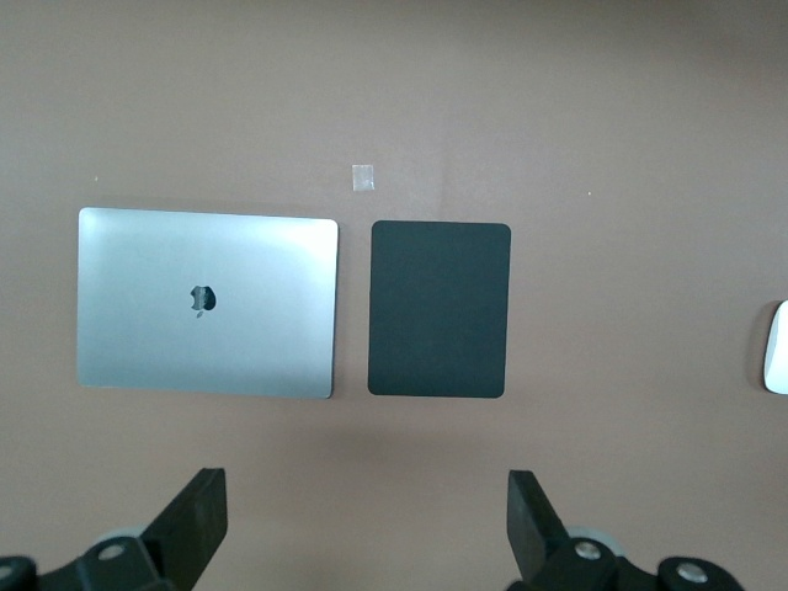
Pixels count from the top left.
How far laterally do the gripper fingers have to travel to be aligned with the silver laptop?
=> Left: 0.214 m
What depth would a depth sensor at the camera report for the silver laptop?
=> 0.556 m
